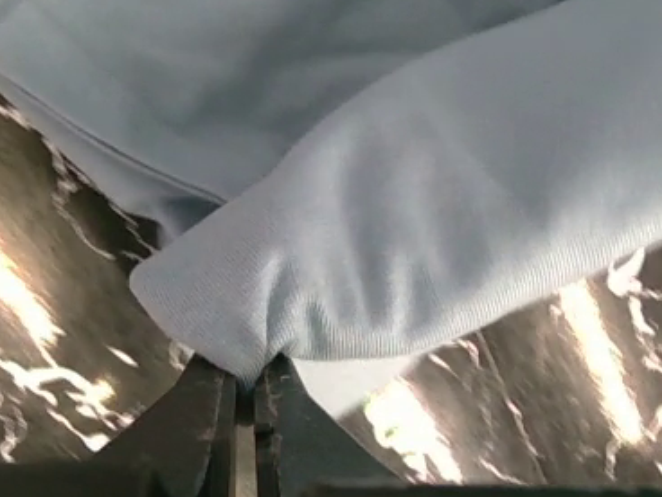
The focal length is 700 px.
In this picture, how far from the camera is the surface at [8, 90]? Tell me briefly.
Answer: From the viewpoint of this photo, the surface at [8, 90] is 21.0 cm away.
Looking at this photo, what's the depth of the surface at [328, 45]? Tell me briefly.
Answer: Along the camera's viewing axis, the surface at [328, 45] is 22.9 cm out.
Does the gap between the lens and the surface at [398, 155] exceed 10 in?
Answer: nope
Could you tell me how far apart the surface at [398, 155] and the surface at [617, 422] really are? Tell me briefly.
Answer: The surface at [398, 155] and the surface at [617, 422] are 30.5 cm apart.
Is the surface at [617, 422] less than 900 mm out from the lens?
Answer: yep
